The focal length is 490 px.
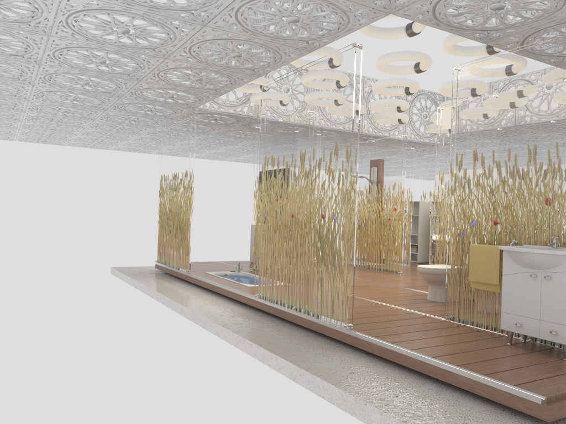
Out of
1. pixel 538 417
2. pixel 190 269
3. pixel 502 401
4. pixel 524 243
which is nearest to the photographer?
pixel 538 417

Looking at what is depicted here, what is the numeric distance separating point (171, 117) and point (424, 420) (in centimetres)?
768

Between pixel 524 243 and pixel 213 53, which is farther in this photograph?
pixel 213 53

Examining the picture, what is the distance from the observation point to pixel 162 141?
950cm

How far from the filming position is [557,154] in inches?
160

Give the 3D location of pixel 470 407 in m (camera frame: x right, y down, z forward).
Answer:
(1.20, 1.25, 3.12)

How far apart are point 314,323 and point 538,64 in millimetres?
3108

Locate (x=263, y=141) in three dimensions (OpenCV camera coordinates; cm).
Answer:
(-24, -86, 591)

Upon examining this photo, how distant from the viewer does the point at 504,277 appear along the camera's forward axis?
4.11 m

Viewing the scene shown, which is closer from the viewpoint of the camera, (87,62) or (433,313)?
(433,313)

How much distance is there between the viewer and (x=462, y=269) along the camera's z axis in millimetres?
4848

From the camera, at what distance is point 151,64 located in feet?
19.6

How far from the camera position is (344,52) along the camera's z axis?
15.0 ft

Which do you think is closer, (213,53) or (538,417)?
(538,417)

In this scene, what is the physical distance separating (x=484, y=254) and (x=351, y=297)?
1287 millimetres

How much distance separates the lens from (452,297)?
494cm

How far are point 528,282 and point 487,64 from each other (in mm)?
2121

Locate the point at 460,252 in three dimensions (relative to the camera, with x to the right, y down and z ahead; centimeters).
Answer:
(177, 40, 489)

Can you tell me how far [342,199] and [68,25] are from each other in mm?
3155

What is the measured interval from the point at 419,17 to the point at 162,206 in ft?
20.8

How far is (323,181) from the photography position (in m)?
4.79

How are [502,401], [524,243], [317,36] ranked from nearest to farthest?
[502,401] → [524,243] → [317,36]

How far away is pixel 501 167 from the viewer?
178 inches
